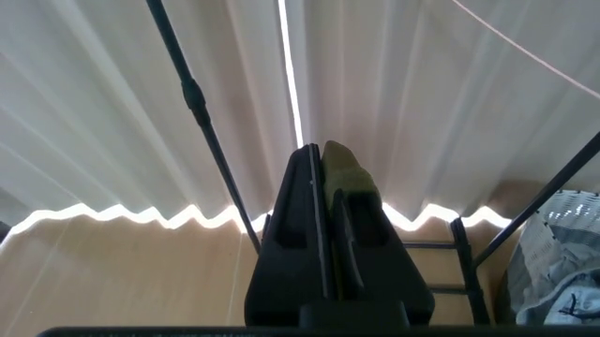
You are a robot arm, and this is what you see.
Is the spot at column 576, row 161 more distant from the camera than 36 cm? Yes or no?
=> yes
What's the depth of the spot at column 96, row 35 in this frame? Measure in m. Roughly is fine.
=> 0.62 m
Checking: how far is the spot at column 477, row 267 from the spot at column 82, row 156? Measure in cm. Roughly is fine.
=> 140 cm
